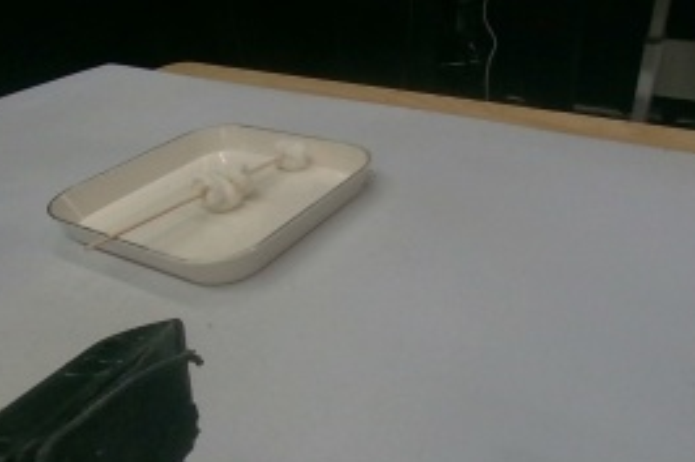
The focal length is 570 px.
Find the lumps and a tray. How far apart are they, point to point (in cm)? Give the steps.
Lumps: pixel (220, 189), depth ~ 35.1 cm
Tray: pixel (233, 264), depth ~ 27.1 cm
Offset in the image plane ~ 6.3 cm
Depth offset = 35.1 - 27.1 = 8.0 cm
Distance = sqrt(offset in the image plane**2 + depth offset**2) = sqrt(6.3**2 + 8.0**2) = 10.2 cm
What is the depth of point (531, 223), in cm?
31.4
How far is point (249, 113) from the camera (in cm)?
48.6
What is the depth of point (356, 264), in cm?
29.0
